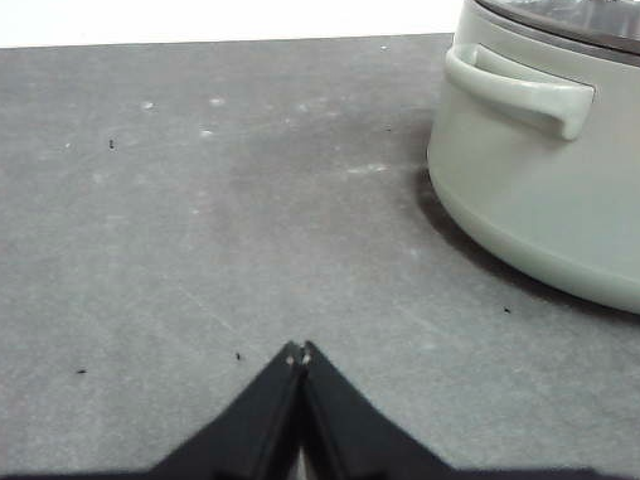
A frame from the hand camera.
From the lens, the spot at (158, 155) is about 0.439 meters away.
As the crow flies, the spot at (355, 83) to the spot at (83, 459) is 0.465 meters.
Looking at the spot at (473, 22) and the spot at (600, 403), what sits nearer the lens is the spot at (600, 403).
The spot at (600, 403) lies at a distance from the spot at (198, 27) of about 0.603 meters.
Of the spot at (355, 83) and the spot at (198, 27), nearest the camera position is the spot at (355, 83).
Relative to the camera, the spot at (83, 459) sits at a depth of 0.223 meters.
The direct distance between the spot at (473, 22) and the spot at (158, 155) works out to 0.250 meters.
